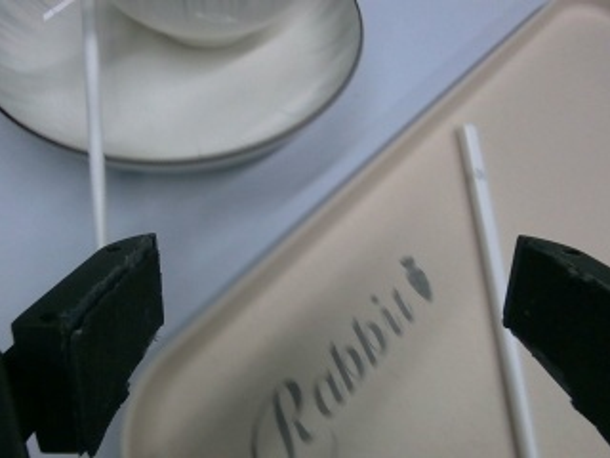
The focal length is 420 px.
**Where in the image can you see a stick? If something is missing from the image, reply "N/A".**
(492, 277)

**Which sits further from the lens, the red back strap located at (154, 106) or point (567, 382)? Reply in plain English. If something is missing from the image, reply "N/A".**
N/A

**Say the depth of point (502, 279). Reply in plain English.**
Approximately 7.2 in.

